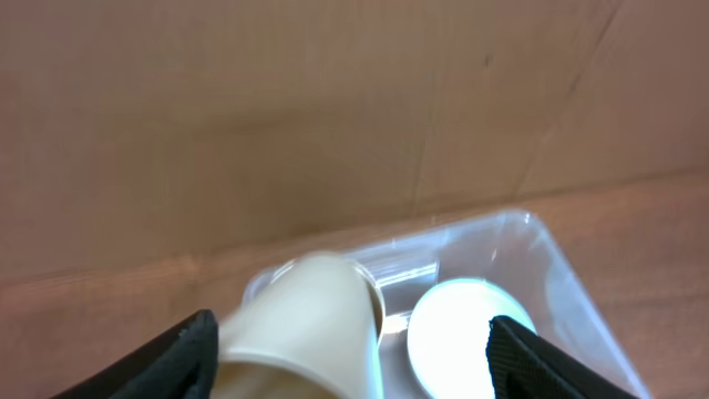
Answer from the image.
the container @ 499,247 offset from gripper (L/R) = 13.4 cm to the right.
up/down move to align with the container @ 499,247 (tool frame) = 11.4 cm down.
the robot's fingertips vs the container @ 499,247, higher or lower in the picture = Lower.
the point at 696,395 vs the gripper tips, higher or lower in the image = Lower.
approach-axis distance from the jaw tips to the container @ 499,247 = 21.1 cm.
